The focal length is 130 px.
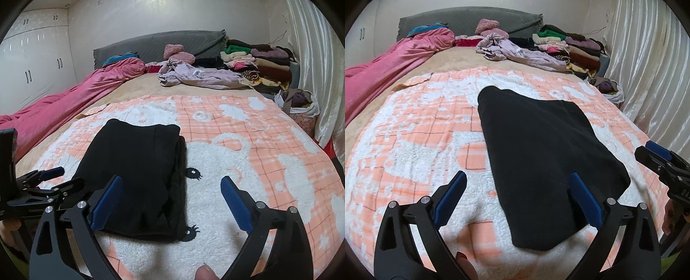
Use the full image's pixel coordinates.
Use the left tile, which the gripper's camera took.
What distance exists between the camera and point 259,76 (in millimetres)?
1107

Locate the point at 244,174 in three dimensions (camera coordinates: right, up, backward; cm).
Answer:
(13.4, -6.1, -21.0)

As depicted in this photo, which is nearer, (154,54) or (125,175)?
(125,175)

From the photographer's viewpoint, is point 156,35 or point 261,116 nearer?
point 261,116

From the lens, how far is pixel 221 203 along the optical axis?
175 millimetres

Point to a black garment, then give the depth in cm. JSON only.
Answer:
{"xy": [138, 168], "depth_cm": 18.4}

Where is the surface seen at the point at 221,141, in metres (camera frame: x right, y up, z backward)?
(0.120, 0.001, -0.299)

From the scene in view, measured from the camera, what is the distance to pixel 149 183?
0.16 m

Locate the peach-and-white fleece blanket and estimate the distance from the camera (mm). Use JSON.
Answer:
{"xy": [248, 155], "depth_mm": 247}

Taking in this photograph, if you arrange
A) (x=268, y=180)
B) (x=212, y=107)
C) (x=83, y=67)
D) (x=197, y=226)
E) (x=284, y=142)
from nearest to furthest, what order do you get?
1. (x=197, y=226)
2. (x=268, y=180)
3. (x=284, y=142)
4. (x=212, y=107)
5. (x=83, y=67)

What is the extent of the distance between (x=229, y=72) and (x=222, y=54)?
0.76 m

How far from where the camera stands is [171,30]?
153.0 centimetres

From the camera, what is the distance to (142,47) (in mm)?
1581

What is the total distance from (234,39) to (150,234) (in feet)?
7.59

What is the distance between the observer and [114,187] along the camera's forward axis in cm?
9.5

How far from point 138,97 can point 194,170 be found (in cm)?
57.4

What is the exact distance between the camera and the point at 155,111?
466 mm

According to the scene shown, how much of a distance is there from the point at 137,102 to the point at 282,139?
583mm

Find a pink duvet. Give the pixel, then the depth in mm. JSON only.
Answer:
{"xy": [65, 107], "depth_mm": 571}

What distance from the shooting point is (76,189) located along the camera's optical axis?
13.5cm

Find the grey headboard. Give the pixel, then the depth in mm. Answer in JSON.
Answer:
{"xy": [162, 45], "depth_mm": 1548}
